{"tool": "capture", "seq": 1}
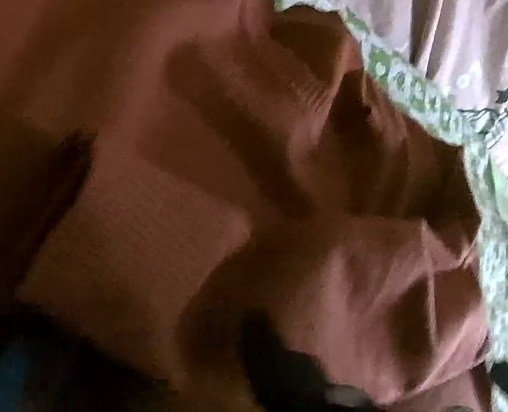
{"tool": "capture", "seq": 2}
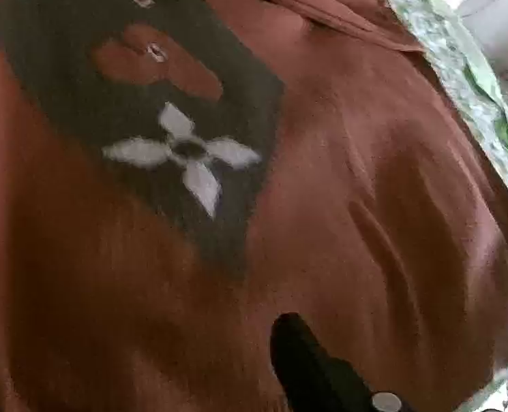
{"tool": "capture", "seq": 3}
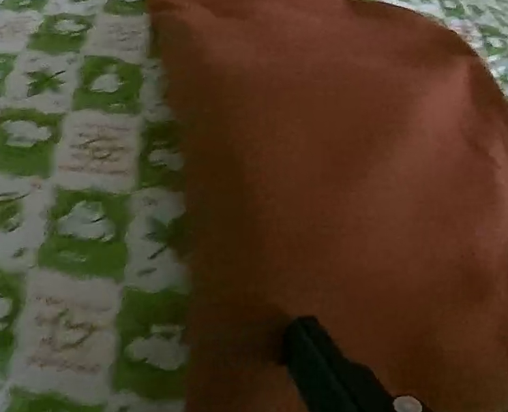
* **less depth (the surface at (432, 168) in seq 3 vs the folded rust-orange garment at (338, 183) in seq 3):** the folded rust-orange garment at (338, 183) in seq 3
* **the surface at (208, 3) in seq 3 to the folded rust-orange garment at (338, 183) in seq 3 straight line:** 6 inches
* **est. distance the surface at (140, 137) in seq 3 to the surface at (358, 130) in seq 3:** 4 inches
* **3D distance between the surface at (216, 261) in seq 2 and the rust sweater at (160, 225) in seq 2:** 1 inch
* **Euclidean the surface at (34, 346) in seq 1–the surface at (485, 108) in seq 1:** 27 inches
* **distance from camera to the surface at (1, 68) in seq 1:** 4 inches
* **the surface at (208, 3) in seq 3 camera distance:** 9 inches
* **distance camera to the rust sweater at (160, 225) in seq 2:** 6 inches
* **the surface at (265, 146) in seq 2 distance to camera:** 8 inches
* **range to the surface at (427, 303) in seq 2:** 9 inches
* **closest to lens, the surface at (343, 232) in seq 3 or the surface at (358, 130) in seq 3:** the surface at (343, 232) in seq 3
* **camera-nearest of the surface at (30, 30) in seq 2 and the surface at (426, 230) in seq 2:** the surface at (30, 30) in seq 2
